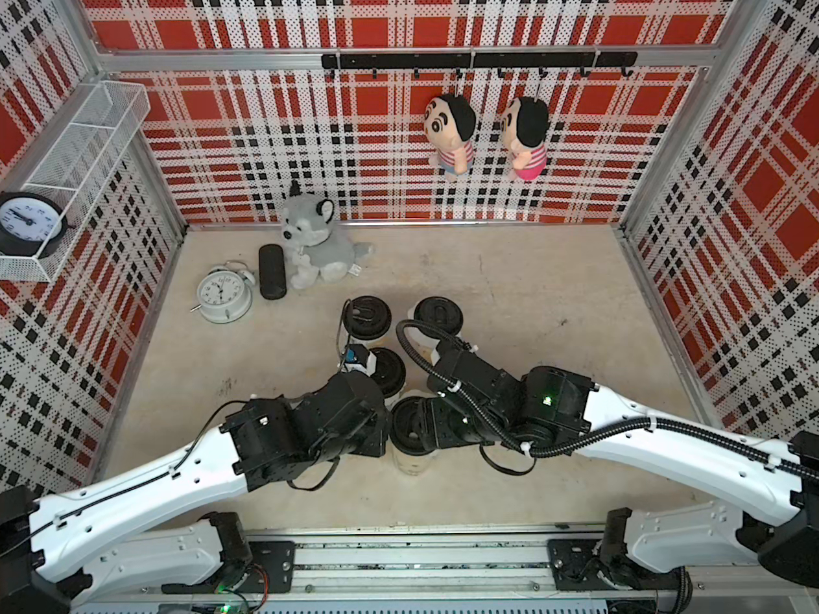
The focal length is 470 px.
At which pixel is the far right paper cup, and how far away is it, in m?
(409, 465), 0.856 m
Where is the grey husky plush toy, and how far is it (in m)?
(318, 250), 1.046 m
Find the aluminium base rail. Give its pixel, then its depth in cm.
(307, 590), 73.0 cm
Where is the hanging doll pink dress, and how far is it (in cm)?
(526, 120), 97.5 cm
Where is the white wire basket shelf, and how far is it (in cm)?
(46, 214), 67.4 cm
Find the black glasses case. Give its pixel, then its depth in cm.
(272, 258), 115.1 cm
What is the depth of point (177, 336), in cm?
104.2
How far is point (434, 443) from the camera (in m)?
0.616
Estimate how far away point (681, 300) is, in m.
1.079
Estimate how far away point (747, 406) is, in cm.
88.3
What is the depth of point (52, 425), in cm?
80.4
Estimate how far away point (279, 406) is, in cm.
52.9
